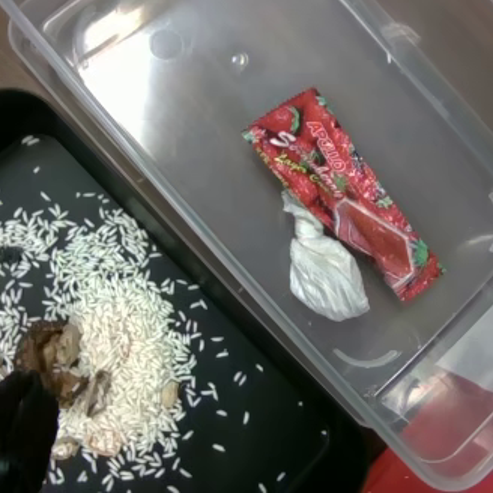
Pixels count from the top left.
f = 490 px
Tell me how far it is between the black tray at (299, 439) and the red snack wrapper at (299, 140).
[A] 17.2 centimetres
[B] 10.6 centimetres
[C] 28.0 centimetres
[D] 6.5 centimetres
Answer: A
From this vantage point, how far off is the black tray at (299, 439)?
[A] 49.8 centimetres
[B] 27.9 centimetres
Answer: B
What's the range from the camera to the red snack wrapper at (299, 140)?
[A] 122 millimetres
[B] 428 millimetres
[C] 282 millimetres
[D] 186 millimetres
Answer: C
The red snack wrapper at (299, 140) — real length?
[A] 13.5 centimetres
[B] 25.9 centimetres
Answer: A
